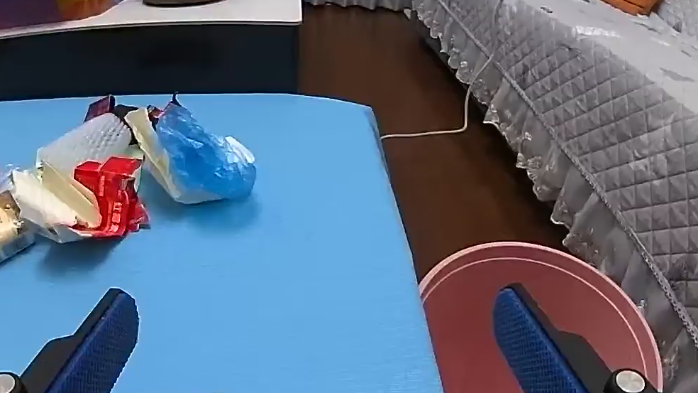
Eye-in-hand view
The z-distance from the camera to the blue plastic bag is 34.7 cm.
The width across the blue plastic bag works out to 5.3 cm.
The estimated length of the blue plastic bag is 8.9 cm.
